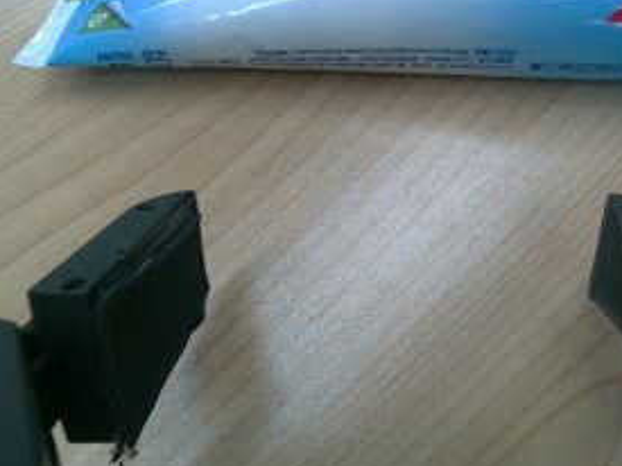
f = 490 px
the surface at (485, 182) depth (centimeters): 12
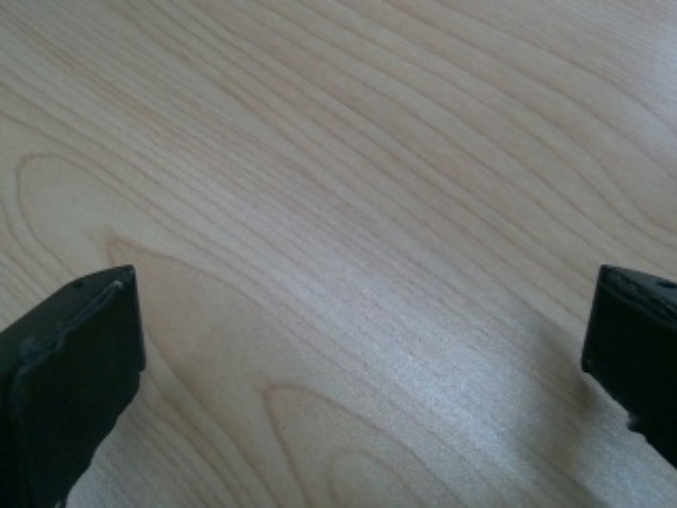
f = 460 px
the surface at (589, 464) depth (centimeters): 10
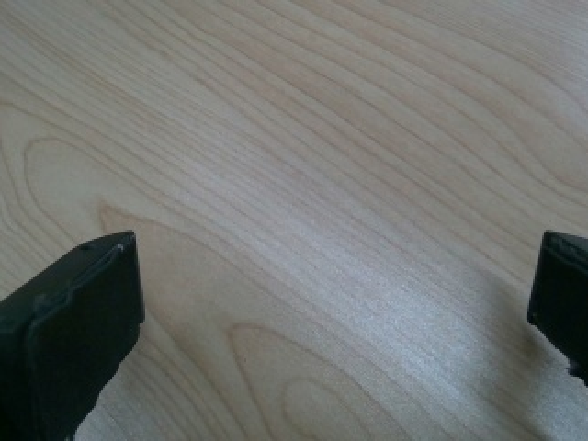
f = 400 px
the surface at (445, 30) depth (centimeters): 15
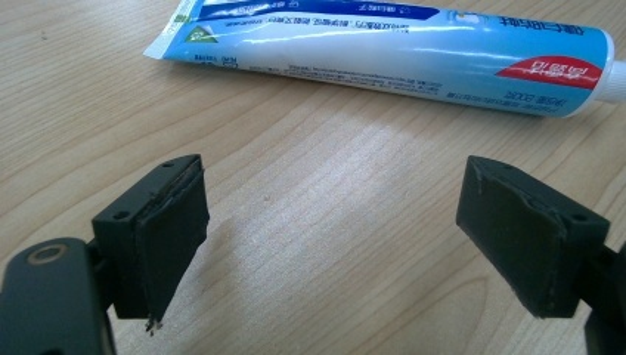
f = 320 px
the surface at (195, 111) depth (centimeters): 14
